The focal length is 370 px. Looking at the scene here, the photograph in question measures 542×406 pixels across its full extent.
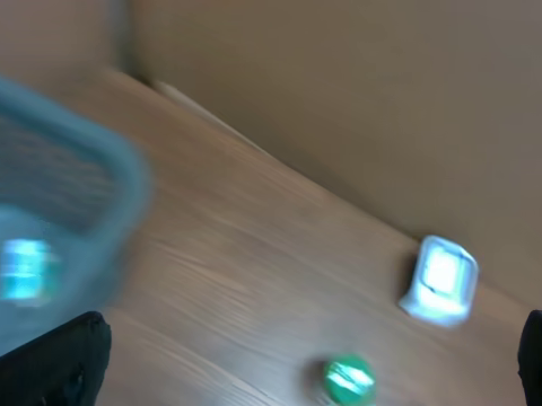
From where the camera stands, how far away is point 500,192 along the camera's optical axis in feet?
1.779

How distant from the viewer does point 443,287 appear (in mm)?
600

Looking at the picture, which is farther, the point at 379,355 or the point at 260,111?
the point at 260,111

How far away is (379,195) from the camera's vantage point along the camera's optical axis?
2.271 ft

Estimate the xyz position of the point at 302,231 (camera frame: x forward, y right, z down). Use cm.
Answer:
(67.6, 5.8, 5.3)

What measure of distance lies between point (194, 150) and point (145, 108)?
0.132 metres

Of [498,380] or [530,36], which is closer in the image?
[530,36]

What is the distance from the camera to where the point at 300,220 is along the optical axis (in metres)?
0.688

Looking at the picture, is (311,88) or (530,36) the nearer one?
(530,36)

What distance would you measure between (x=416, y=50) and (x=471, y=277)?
39.8 cm

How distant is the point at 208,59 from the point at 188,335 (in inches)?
18.90

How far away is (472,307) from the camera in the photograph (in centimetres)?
67.5

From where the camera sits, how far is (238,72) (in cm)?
66.9

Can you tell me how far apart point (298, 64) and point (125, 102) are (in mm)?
356

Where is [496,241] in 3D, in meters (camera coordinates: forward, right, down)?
(0.619, 0.403, 0.070)

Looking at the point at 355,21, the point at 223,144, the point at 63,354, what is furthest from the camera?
the point at 223,144

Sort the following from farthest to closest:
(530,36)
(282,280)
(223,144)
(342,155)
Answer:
1. (223,144)
2. (342,155)
3. (282,280)
4. (530,36)

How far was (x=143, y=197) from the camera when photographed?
1.108 feet

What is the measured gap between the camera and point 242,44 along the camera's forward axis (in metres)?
0.619

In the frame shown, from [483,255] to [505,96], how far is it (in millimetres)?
335

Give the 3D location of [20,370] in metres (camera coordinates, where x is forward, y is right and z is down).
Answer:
(0.068, -0.044, 0.030)

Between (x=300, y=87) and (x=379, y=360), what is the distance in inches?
18.64

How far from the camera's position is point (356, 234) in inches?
27.55
